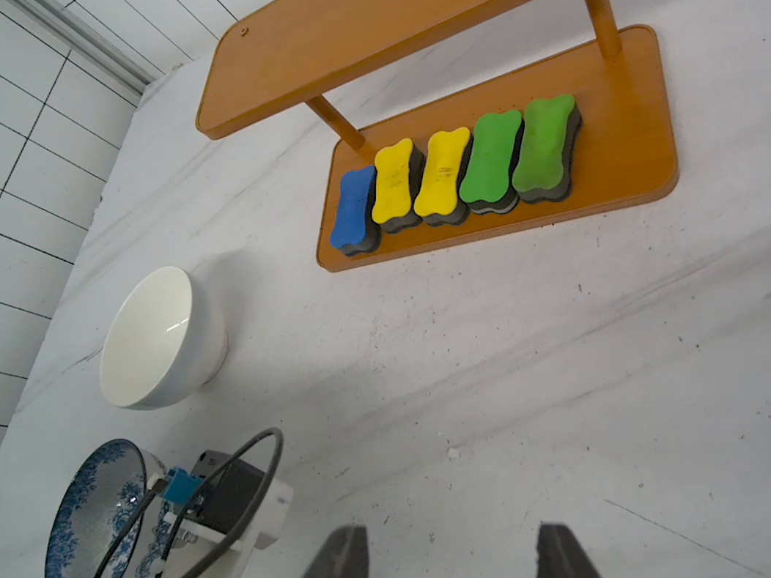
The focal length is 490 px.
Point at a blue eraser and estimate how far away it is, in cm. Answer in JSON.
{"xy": [353, 239], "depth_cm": 39.6}
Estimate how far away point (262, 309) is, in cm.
46.1
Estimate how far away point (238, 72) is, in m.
0.348
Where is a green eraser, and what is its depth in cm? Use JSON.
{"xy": [485, 187], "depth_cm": 34.9}
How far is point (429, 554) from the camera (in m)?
0.300
